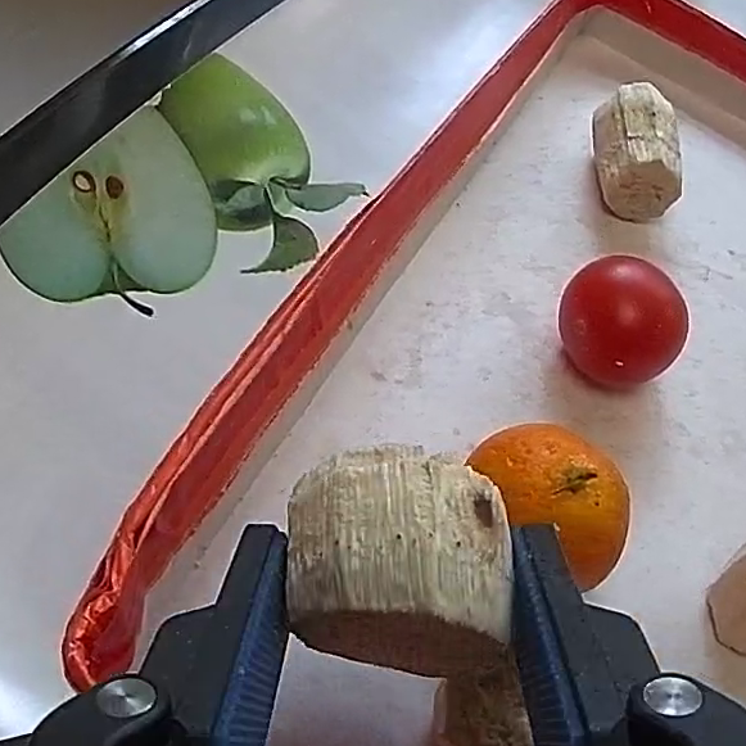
The gripper is over the beige chunk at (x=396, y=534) and must go to the green fruit at (x=125, y=216). Which way across the image should it move, right or left?
left

Which way, left or right in the camera's view, would the beige chunk move if kicked on the side turned toward the green fruit at (x=125, y=216)?
right

A robot must accept the correct claim about distance to the camera. Which does it accept: the beige chunk is nearer or the green fruit at (x=125, y=216) is nearer?
the beige chunk is nearer

